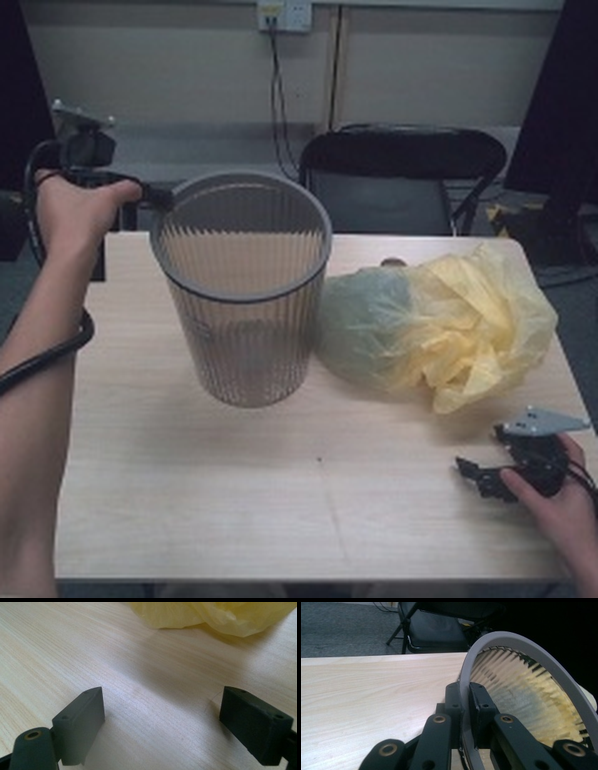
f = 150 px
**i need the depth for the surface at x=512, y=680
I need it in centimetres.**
20.9cm

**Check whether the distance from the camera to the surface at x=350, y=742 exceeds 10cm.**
Yes

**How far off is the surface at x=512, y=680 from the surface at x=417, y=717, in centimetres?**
23.9cm

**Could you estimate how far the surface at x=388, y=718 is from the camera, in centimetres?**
33.5cm

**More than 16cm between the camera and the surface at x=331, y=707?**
Yes

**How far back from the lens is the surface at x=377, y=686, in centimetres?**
35.7cm

